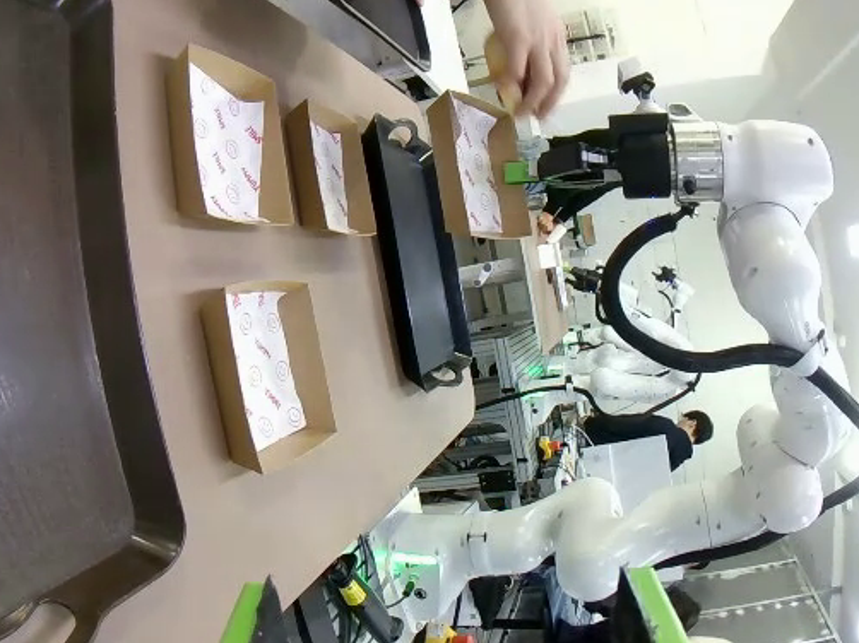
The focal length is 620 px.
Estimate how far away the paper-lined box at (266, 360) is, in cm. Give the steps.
True size ≈ 15.5 cm
Edges: (251, 282), (287, 462)
Size in the image = √((287 − 251)² + (462 − 282)²) = 184 px
Depth = focal length × true size ÷ size in the image = 620 × 15.5 ÷ 184 = 52.2 cm
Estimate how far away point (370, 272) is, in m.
0.756
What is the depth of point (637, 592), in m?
0.126
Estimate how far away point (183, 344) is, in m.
0.414
